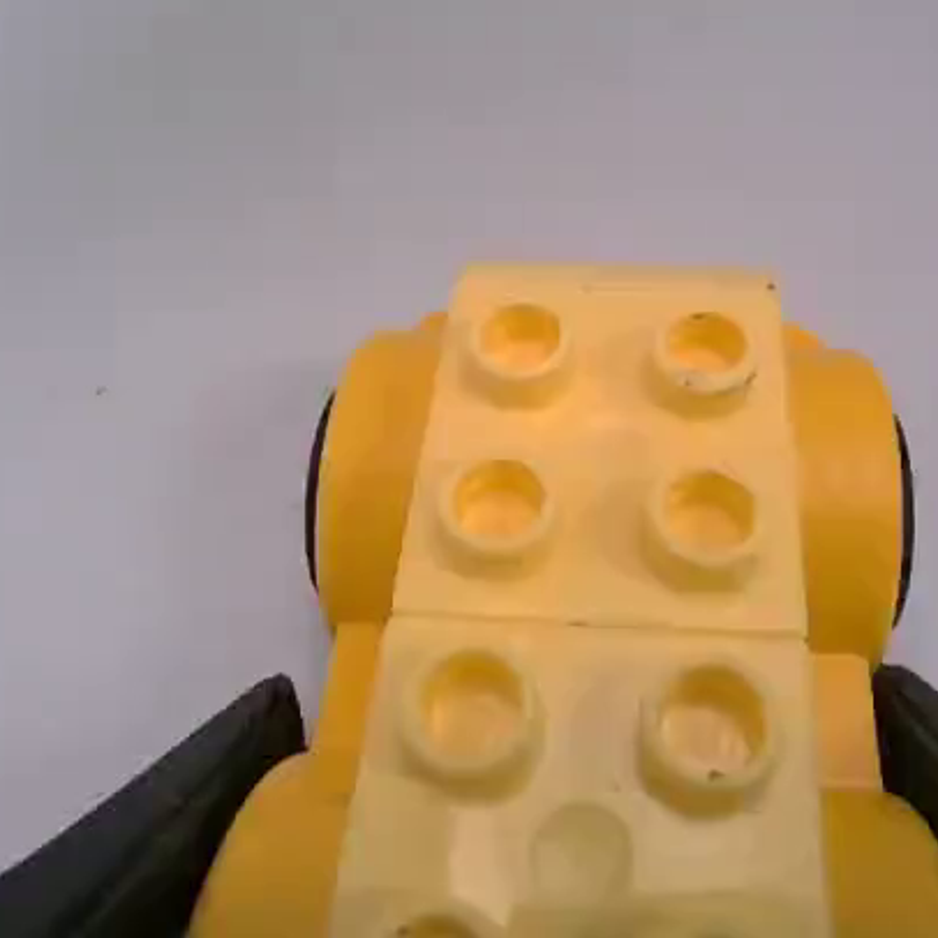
(1) in gripper-cam coordinates, is the yellow wheeled block seen at [608, 581] an up move or a down move? Use a full sentence.
Solution: To point straight at the yellow wheeled block seen at [608, 581], the robot's hand shifts in its camera picture up.
(2) Q: lateral offset of the yellow wheeled block seen at [608, 581] from the end effector's fingertips. (in centimeters) Use a full sentence.
Solution: The lateral offset of the yellow wheeled block seen at [608, 581] from the gripper fingertips is 0.2 cm right.
